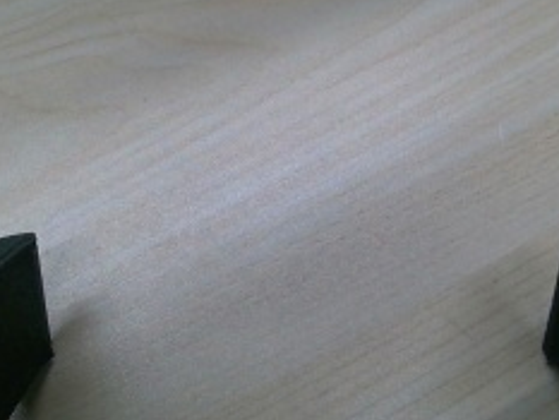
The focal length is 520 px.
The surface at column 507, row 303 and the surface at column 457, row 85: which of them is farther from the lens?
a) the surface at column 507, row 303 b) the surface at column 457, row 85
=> b) the surface at column 457, row 85
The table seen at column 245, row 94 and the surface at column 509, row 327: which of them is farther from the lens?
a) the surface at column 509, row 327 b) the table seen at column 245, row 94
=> b) the table seen at column 245, row 94
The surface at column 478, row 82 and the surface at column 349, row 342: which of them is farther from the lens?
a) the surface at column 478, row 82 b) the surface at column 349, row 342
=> a) the surface at column 478, row 82
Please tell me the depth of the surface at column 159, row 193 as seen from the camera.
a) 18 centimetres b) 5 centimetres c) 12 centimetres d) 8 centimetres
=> c) 12 centimetres
